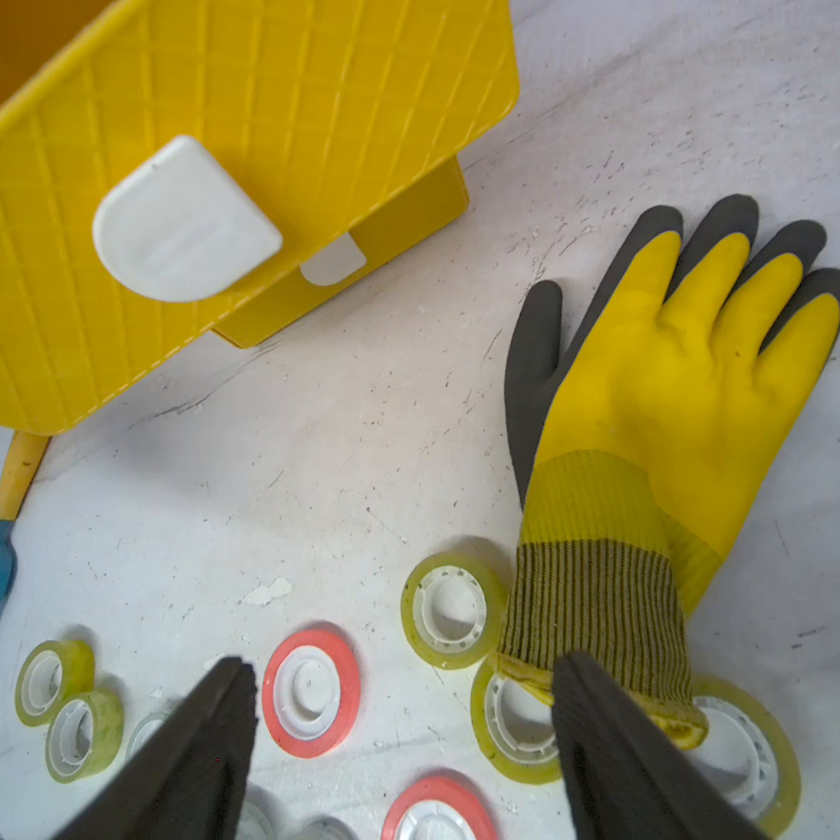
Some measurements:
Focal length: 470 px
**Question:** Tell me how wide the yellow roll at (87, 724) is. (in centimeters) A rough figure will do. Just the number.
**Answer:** 5

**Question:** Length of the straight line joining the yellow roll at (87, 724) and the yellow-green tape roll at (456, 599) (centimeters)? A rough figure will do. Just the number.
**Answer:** 25

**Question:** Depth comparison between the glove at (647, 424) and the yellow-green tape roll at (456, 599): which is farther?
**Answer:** yellow-green tape roll

